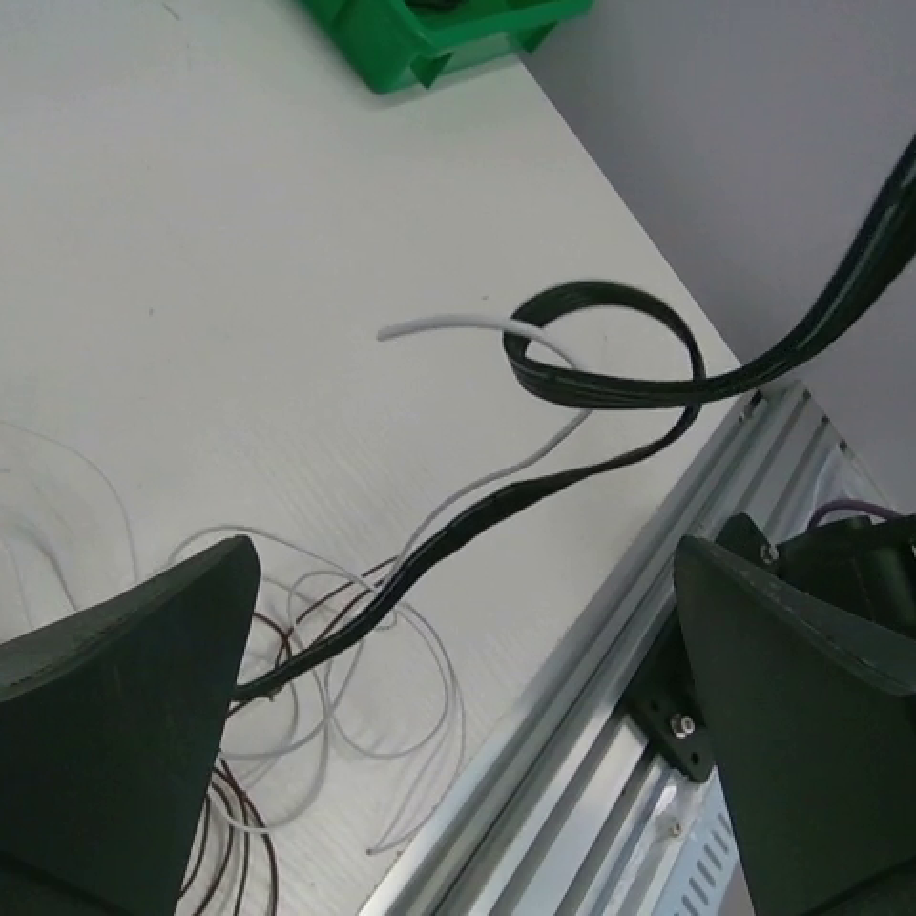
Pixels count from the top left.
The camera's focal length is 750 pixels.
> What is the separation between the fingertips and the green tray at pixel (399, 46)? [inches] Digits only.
16.6
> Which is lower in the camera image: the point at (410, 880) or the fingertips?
the point at (410, 880)
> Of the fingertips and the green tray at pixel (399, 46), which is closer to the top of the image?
the green tray at pixel (399, 46)
